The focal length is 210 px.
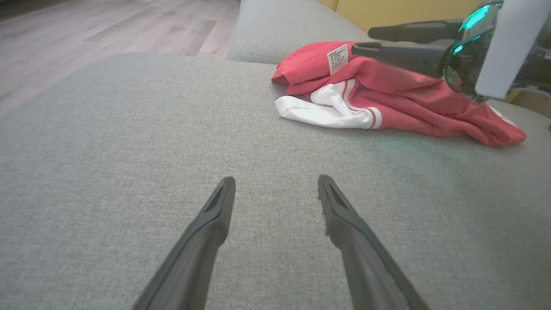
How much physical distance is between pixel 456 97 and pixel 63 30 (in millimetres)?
2145

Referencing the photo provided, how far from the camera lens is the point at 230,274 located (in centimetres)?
13.6

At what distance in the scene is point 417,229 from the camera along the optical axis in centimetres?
17.4

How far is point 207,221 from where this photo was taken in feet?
0.251

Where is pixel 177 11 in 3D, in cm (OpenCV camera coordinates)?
(-97.9, -152.6, 203.3)

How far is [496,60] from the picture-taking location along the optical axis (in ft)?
0.380

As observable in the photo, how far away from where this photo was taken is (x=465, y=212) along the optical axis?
19.2 centimetres

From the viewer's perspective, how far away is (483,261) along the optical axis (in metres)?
0.164

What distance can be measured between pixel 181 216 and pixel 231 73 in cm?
24.9

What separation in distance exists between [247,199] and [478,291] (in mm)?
191

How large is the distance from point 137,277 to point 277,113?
0.202 metres

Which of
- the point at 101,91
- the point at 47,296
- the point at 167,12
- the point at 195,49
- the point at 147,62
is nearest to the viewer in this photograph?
the point at 47,296

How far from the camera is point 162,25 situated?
1.651 m

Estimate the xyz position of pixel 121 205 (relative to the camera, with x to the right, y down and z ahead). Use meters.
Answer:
(-0.115, 0.030, 0.153)

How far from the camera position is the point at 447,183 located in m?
0.211

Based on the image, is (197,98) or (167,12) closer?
(197,98)

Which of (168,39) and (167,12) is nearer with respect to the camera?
(168,39)

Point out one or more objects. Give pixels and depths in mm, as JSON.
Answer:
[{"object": "garment", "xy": [387, 95], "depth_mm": 251}]
